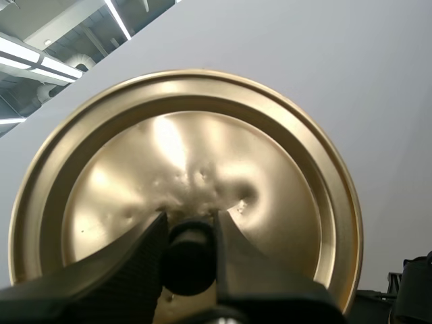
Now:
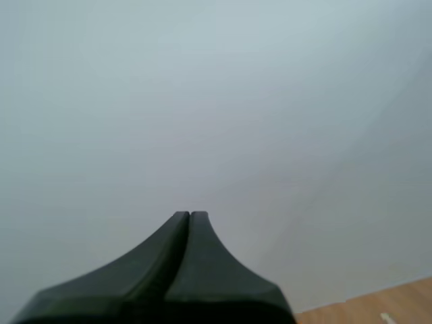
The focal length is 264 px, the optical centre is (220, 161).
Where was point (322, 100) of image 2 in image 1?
[360, 146]
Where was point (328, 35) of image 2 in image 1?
[344, 81]
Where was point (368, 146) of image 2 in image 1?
[418, 165]
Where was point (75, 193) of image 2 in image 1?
out of view
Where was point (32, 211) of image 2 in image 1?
out of view
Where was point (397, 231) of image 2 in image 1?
out of view
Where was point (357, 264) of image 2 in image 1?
out of view
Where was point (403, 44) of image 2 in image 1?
[420, 55]
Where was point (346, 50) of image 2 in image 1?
[367, 88]
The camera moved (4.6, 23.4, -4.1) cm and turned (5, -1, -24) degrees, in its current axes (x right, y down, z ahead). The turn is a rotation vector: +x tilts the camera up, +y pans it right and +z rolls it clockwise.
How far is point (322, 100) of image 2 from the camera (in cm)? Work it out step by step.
Same point in image 1: (360, 146)
Lens distortion: small
With the camera's turn undone = (360, 146) rotated by (-5, 1, 24) degrees = (356, 229)
Disparity in y = 229 - 100 = 129 px
Pixels from centre = 229 - 161 = 68 px
Depth = (focal length × move down - pixels from centre × move ahead) / disparity = (264 × 23.4 - 68 × (-4.1)) / 129 = (6177.6 - (-278.8)) / 129 = 6456.4 / 129 = 50.0 cm
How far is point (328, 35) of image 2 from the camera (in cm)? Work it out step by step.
Same point in image 1: (344, 81)
Lens distortion: small
With the camera's turn undone = (344, 81) rotated by (-5, 1, 24) degrees = (365, 162)
Disparity in y = 162 - 35 = 127 px
Pixels from centre = 162 - 161 = 1 px
Depth = (focal length × move down - pixels from centre × move ahead) / disparity = (264 × 23.4 - 1 × (-4.1)) / 127 = (6177.6 - (-4.1)) / 127 = 6181.7 / 127 = 48.7 cm
